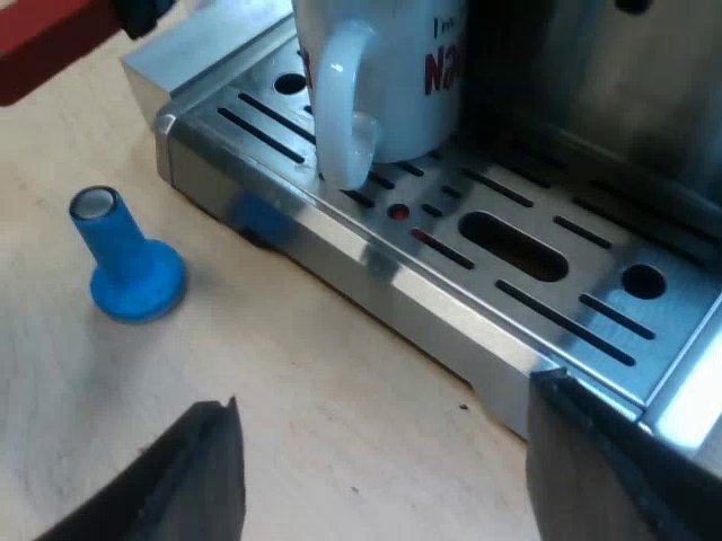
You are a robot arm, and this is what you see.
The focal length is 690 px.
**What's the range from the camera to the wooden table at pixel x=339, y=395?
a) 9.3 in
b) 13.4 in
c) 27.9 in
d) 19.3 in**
b)

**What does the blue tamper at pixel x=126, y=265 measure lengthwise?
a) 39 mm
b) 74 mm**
b)

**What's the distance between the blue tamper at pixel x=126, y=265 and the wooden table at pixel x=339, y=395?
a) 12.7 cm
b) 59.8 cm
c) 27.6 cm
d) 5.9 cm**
a)

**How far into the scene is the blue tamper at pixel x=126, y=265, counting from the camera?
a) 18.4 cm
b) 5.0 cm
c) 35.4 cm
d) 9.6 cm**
c)

